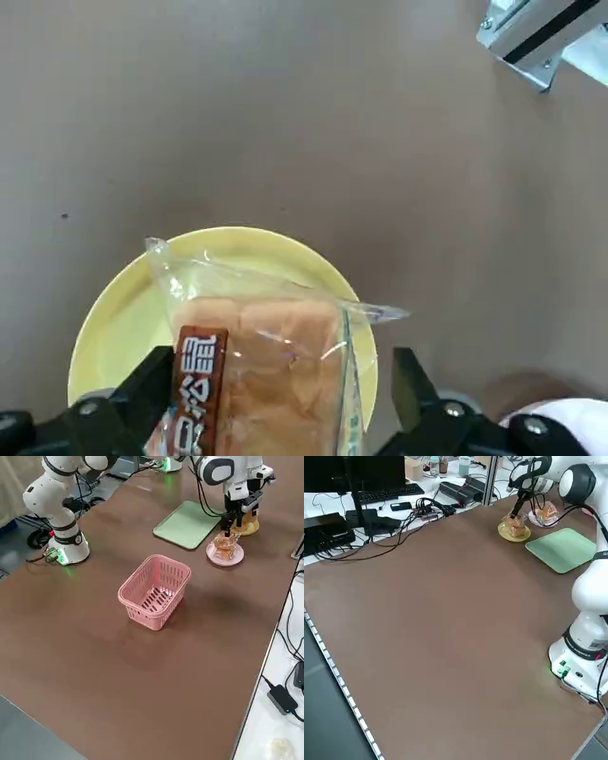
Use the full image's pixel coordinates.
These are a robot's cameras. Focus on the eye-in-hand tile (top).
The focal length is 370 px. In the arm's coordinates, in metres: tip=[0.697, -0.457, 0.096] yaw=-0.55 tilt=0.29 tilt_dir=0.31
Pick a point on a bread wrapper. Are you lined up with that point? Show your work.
Bread wrapper: at (262, 314)
Going straight down, the gripper lands at: (286, 352)
Error right in the picture ≈ -0.010 m
Error up in the picture ≈ 0.017 m
Picture right, in the arm's axes = (cos(yaw), sin(yaw)) = (cos(-0.55), sin(-0.55)) = (0.853, -0.523)
Picture up, in the arm's axes = (-sin(yaw), cos(yaw)) = (0.523, 0.853)
Move = error right × picture right + error up × picture up = -0.010 × (0.853, -0.523) + 0.017 × (0.523, 0.853) = (0.000, 0.020) m
Goal = tip + move = (0.697, -0.457) + (0.000, 0.020) = (0.697, -0.437) m
Length of the move = √(0.000² + 0.020²) = 0.02000 m
Lined up (within 0.02 m)? 0.02000 ≥ 0.02, so no
